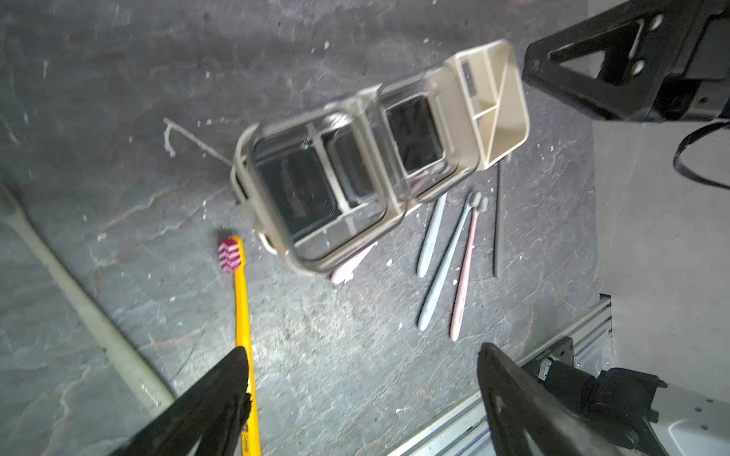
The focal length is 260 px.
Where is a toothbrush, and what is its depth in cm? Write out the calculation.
Location: (460, 303)
Opposite edges: (451, 339), (482, 198)
Apparent span = √((482 - 451)² + (339 - 198)²) = 144 px
True span ≈ 18.5 cm
Distance from the camera = focal length · true span / apparent span = 260 · 18.5 / 144 = 33.4 cm
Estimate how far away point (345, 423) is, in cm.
26.4
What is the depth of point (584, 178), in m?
0.539
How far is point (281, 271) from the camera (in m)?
0.230
